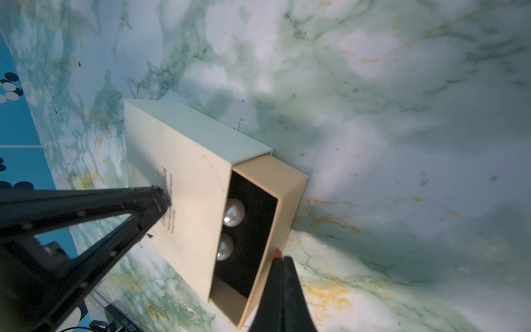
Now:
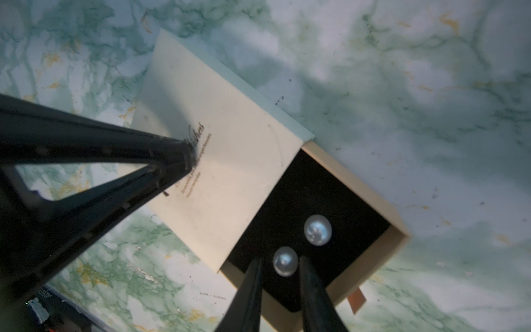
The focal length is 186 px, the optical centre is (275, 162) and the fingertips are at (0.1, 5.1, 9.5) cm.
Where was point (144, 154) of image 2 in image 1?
[117, 207]
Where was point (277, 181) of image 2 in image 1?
[224, 206]
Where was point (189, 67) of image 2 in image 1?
[146, 124]
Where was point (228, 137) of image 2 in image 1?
[182, 173]
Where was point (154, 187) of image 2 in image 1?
[134, 233]
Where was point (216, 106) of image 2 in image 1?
[169, 149]
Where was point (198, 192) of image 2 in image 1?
[177, 228]
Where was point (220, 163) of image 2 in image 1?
[184, 198]
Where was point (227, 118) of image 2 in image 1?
[178, 157]
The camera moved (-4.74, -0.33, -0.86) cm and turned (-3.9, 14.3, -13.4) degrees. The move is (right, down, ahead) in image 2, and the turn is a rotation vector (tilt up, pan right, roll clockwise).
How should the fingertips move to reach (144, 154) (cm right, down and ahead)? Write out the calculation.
Same point in image 1: (117, 207)
Lens distortion: small
Corrected for the turn = (117, 207) rotated by (3.9, -14.3, 13.4) degrees = (8, 150)
Shift in x = 8 - 144 = -136 px
Pixels from centre = 8 - 275 = -267 px
Depth = (focal length × move right - pixels from centre × move ahead) / shift = (186 × (-4.74) - (-267) × (-0.86)) / (-136) = (-881.64 - 229.62) / (-136) = -1111.26 / (-136) = 8.2 cm
Right of the camera = (x - centre x) × depth / focal length = (144 - 275) × 8.2 / 186 = -5.8 cm
Down from the camera = (y - centre y) × depth / focal length = (154 - 162) × 8.2 / 186 = -0.4 cm
Offset = (right, down, depth) - fingertips = (-5.8, -0.4, 8.2) - (0.1, 5.1, 9.5) = (-5.9, -5.5, -1.3) cm
Is that point where the fingertips would close? no
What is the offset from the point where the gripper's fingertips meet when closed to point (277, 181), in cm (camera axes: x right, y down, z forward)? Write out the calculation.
Same point in image 1: (224, 206)
Lens distortion: small
Corrected for the turn = (224, 206) rotated by (3.9, -14.3, 13.4) degrees = (162, 177)
Shift in x = 162 - 277 = -115 px
Pixels from centre = 162 - 275 = -113 px
Depth = (focal length × move right - pixels from centre × move ahead) / shift = (186 × (-4.74) - (-113) × (-0.86)) / (-115) = (-881.64 - 97.18) / (-115) = -978.82 / (-115) = 8.5 cm
Right of the camera = (x - centre x) × depth / focal length = (277 - 275) × 8.5 / 186 = 0.1 cm
Down from the camera = (y - centre y) × depth / focal length = (181 - 162) × 8.5 / 186 = 0.9 cm
Offset = (right, down, depth) - fingertips = (0.1, 0.9, 8.5) - (0.1, 5.1, 9.5) = (0.0, -4.2, -1.0) cm
Is that point where the fingertips would close? no
